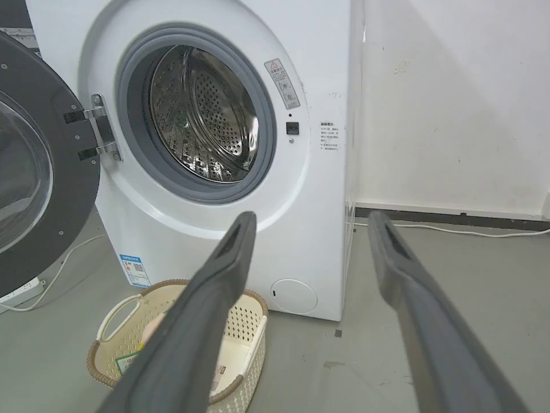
| the spot at pixel 116,215 depth estimate | 0.723 m |
| depth reading for the spot at pixel 400,59 | 0.809 m |
| Euclidean distance the spot at pixel 400,59 to the spot at pixel 248,395 | 0.946 m |
